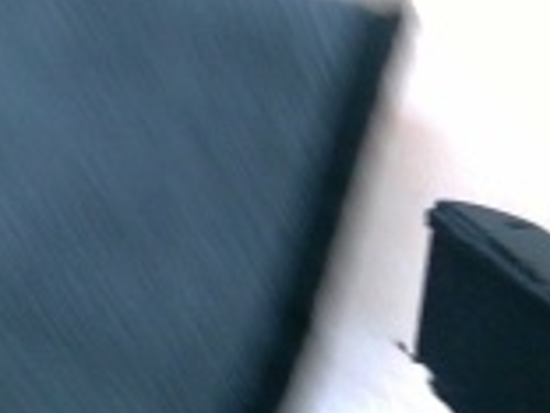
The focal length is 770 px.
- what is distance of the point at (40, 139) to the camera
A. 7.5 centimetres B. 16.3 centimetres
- B
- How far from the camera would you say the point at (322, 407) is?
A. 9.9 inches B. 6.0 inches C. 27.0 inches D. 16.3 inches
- B
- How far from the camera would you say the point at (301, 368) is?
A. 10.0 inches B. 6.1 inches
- B
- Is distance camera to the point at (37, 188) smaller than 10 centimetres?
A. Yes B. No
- B
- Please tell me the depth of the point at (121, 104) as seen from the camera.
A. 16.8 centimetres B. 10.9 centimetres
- A
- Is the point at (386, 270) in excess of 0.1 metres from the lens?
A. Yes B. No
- A
